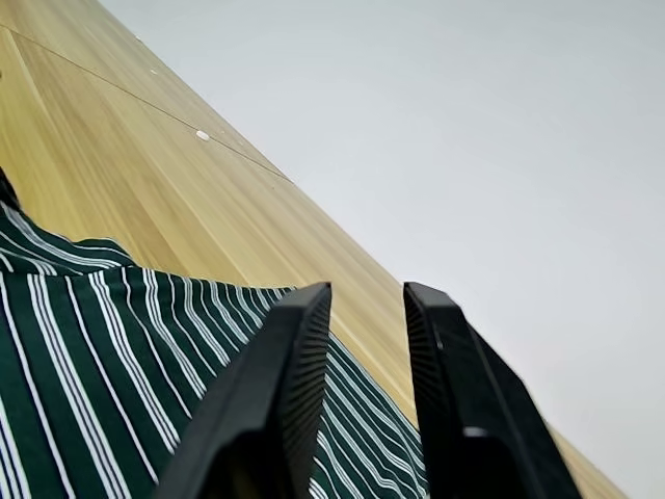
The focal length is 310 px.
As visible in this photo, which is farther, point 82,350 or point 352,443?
point 352,443

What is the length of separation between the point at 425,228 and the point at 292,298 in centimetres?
65.1

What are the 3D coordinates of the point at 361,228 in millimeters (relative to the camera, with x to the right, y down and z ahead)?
(57, -91, 740)

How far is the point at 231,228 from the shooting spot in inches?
17.07

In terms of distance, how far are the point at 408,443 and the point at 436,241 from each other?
1.483 ft

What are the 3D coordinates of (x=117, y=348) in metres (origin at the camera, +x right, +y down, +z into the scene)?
(-0.136, 0.051, 0.197)

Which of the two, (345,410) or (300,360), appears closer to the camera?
(300,360)

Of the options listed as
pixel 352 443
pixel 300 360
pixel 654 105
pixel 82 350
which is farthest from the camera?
pixel 654 105

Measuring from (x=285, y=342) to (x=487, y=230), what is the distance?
0.67 meters

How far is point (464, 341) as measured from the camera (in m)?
0.07

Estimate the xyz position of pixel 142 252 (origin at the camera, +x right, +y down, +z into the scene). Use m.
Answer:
(-0.179, -0.014, 0.291)

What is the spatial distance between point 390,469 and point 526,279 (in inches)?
19.50

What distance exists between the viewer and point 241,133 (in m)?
0.81

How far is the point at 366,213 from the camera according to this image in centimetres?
73.3

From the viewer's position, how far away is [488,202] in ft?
2.10

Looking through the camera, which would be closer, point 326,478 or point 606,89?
point 326,478

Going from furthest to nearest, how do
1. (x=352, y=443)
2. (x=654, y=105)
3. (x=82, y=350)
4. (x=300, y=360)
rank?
(x=654, y=105), (x=352, y=443), (x=82, y=350), (x=300, y=360)

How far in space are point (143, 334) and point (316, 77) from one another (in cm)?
71.4

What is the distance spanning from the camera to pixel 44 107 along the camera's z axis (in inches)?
13.56

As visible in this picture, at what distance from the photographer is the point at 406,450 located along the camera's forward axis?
0.31 metres

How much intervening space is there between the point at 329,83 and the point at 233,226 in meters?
0.48

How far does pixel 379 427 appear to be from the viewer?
319 mm

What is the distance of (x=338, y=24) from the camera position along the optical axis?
2.300ft
